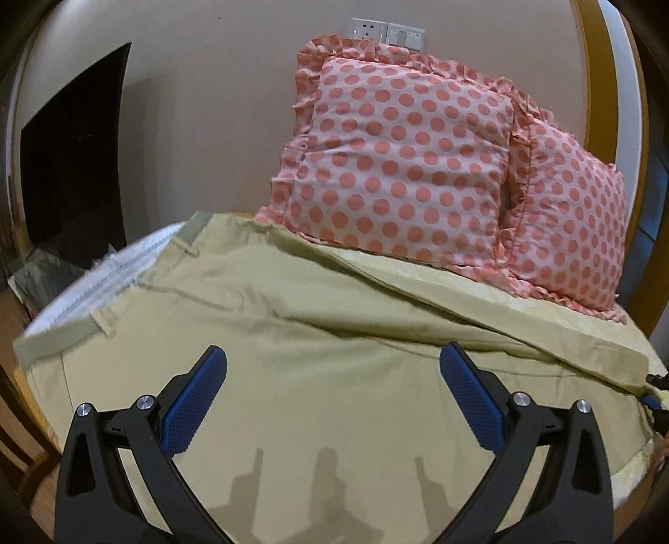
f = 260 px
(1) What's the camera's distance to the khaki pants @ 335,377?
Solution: Around 21.0 cm.
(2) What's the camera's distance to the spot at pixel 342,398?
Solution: Around 19.3 cm.
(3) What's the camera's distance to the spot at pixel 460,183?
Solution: Around 40.7 cm.
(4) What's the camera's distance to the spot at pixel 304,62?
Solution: Around 42.9 cm.
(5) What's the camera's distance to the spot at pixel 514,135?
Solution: Around 39.7 cm.
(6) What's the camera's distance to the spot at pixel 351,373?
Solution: Around 21.4 cm.
